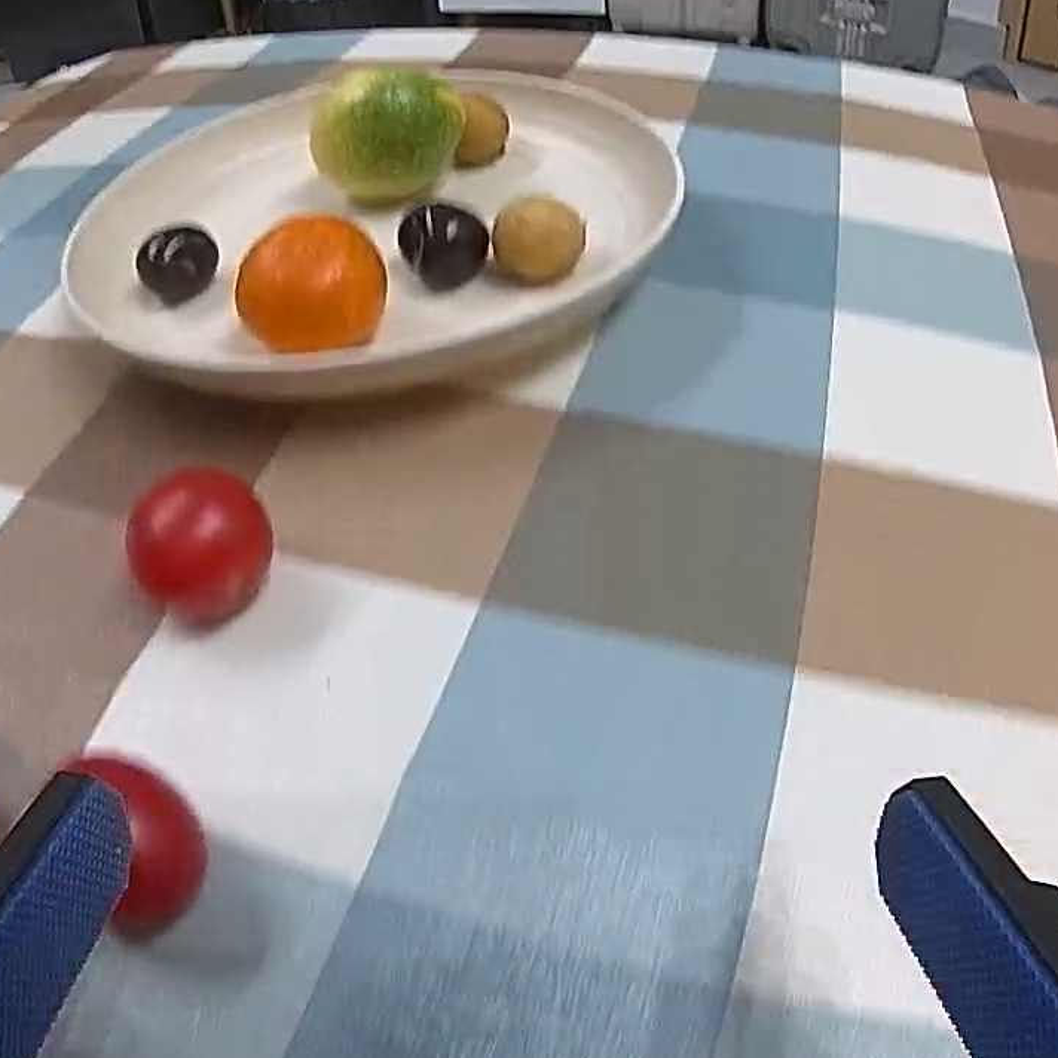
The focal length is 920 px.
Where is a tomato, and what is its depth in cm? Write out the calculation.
Pixel: (201, 531)
Edge pixels: (161, 601), (242, 480)
Span in the image = √((242 - 161)² + (601 - 480)²) = 146 px
Actual span ≈ 3.0 cm
Depth = focal length · actual span / span in the image = 920 · 3.0 / 146 = 18.9 cm
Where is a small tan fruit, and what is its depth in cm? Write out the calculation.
Pixel: (538, 235)
Edge pixels: (492, 239), (584, 239)
Span in the image = 584 - 492 = 92 px
Actual span ≈ 2.6 cm
Depth = focal length · actual span / span in the image = 920 · 2.6 / 92 = 26.0 cm
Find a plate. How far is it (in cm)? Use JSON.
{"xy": [580, 149], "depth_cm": 31.1}
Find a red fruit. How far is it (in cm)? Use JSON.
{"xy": [167, 840], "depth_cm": 13.4}
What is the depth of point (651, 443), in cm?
21.9
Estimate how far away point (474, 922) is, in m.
0.144
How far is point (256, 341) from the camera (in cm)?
25.5
